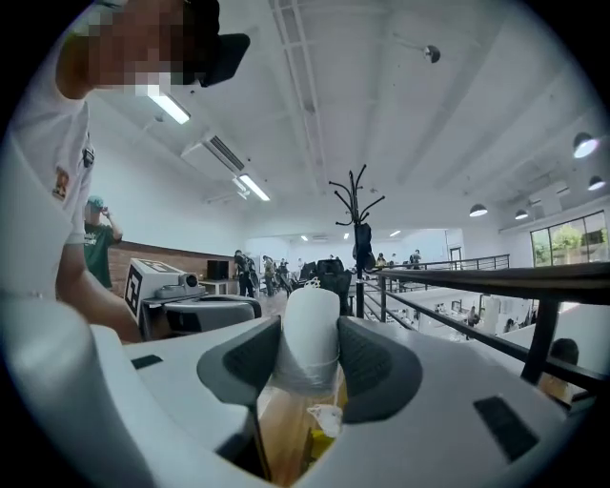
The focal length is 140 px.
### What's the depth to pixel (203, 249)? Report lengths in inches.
147.6 inches

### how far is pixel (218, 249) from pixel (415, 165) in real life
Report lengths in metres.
6.668 metres

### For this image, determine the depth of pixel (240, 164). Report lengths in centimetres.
254.8 centimetres

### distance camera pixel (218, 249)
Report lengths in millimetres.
4333 millimetres

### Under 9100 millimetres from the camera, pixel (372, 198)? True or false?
true

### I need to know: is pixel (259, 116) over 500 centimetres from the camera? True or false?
false

